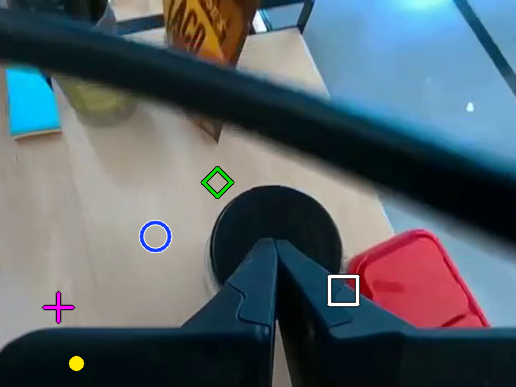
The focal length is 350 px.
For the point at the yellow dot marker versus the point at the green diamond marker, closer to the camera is the point at the yellow dot marker.
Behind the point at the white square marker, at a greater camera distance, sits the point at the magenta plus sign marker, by 250 mm.
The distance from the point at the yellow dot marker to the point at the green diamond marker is 201 mm.
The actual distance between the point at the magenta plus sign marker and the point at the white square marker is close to 338 mm.
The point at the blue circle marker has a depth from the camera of 215 mm.
